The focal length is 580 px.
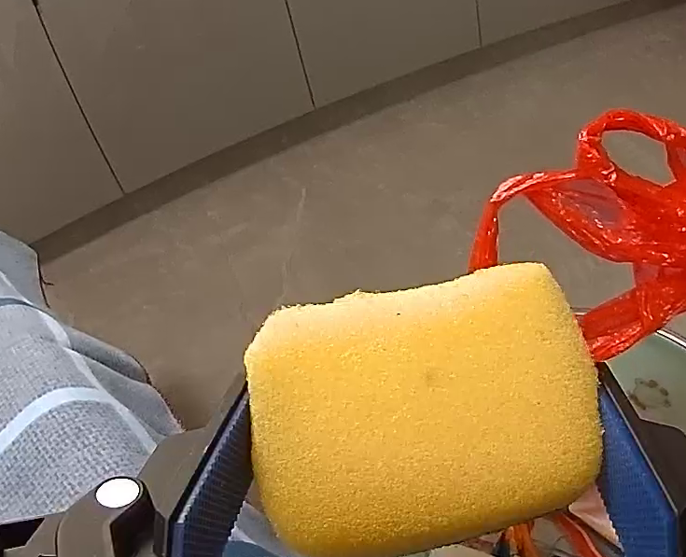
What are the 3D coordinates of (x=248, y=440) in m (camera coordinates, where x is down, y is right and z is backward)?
(0.031, -0.018, -0.107)

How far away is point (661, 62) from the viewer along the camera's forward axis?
1150mm

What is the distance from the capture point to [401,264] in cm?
92.2

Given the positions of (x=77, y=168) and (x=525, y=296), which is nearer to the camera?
(x=525, y=296)

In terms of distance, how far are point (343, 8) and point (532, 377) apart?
1.062 m

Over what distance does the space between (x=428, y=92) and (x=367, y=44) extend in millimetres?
215

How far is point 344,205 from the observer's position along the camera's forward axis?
3.433 ft

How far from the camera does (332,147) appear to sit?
1.174 meters

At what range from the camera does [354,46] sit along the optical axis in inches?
42.60

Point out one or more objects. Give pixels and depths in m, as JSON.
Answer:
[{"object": "yellow foam sponge", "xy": [423, 413], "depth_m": 0.102}]

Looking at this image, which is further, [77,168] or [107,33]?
[77,168]

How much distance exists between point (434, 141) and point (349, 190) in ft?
0.683

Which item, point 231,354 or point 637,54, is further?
point 637,54

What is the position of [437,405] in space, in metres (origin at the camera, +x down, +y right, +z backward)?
(0.023, 0.017, -0.103)

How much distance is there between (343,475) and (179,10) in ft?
3.257

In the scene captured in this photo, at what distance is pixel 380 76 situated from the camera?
115.3 cm

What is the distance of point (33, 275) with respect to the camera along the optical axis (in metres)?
0.438

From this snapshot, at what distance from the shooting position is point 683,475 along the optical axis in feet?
0.241
